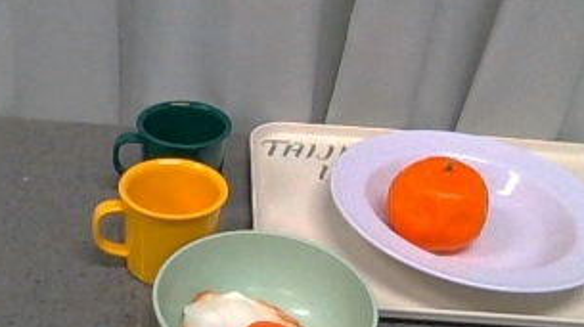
What horizontal direction, left or right, takes the orange near column 439, row 194 to the plate near column 548, row 238 in this picture? Answer in JSON. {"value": "right"}
is a 0.05 m opening between the fingers wide enough for the orange near column 439, row 194? Answer in JSON. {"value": false}
